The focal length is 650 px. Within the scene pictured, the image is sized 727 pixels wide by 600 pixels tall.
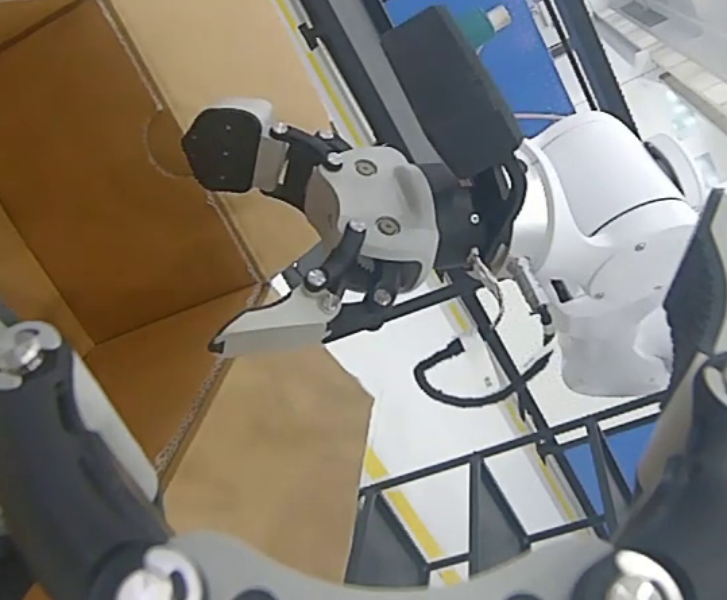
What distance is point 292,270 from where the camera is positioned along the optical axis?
0.311m

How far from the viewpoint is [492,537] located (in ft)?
5.715

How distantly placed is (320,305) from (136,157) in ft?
0.657

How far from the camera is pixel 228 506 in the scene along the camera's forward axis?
1.116 ft

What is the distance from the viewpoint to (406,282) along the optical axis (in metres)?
0.323

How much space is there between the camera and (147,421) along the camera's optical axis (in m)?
0.365

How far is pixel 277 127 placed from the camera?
0.324m

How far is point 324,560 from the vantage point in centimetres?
38.3

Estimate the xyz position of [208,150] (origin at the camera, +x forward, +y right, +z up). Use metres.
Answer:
(0.332, -0.081, 0.077)

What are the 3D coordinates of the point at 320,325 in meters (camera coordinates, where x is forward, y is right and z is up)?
(0.294, -0.019, -0.011)

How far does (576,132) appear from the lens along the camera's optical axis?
0.372m

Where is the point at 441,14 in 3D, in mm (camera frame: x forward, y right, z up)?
(242, 31, 113)

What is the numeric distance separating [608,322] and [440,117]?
202 millimetres

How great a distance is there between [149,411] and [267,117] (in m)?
0.173

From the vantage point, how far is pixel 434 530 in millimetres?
2344
